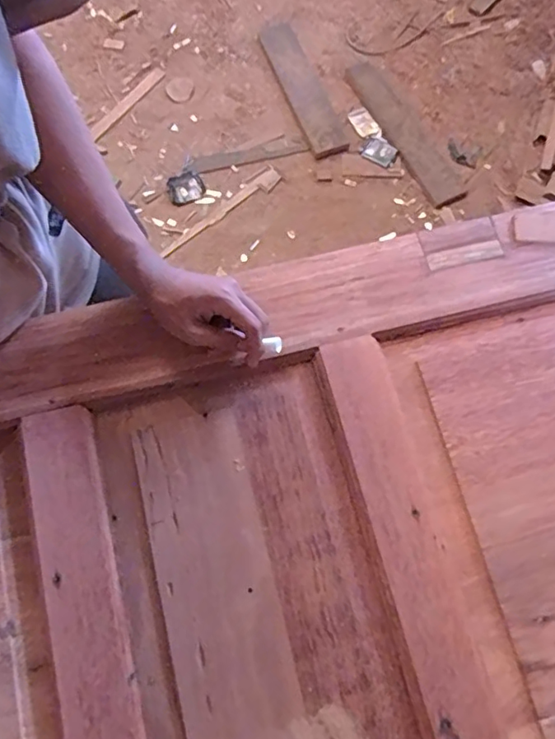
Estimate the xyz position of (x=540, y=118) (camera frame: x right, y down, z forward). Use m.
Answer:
(0.843, -0.806, 1.745)

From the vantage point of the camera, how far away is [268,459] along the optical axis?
0.542m

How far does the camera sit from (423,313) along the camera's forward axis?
574 millimetres

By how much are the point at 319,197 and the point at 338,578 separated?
1327mm

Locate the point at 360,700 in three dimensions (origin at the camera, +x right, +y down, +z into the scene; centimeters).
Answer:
(7.4, 29.5, 48.6)

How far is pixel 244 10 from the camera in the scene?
189.6cm

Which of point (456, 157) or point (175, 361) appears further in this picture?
point (456, 157)

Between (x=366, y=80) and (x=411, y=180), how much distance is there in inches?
16.02

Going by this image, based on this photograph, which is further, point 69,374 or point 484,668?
point 69,374

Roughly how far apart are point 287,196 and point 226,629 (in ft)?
4.472

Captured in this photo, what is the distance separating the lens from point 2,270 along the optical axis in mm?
500

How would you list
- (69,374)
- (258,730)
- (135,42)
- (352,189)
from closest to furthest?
1. (258,730)
2. (69,374)
3. (352,189)
4. (135,42)

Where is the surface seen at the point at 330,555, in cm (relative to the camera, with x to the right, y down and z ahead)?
(5.1, 17.7, 51.8)

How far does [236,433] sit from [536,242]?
39.4cm

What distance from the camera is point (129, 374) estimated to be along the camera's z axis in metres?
0.560

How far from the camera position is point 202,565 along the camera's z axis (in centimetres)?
50.9

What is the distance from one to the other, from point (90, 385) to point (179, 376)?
0.293ft

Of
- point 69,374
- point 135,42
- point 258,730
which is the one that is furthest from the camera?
point 135,42

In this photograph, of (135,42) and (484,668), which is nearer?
(484,668)

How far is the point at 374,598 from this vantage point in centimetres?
51.0

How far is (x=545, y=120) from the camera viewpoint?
5.711 feet

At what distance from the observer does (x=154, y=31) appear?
6.075ft

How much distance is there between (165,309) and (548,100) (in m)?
1.790
